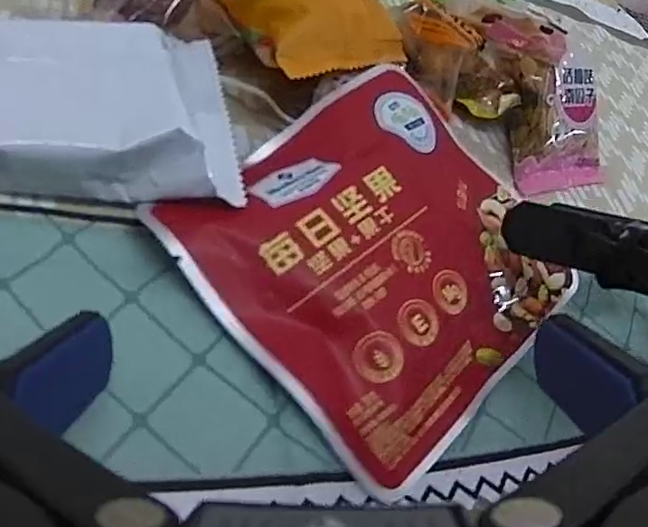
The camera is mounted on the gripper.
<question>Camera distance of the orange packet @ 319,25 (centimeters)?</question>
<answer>Close to 23.4 centimeters.</answer>
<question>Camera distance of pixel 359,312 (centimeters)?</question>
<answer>Close to 19.2 centimeters.</answer>
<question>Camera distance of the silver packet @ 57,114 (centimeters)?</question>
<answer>Close to 17.4 centimeters.</answer>
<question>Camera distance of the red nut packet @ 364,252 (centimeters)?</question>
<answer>Close to 20.2 centimeters.</answer>
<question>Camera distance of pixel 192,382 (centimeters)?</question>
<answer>Close to 17.4 centimeters.</answer>
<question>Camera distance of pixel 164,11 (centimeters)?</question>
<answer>Close to 23.0 centimeters.</answer>
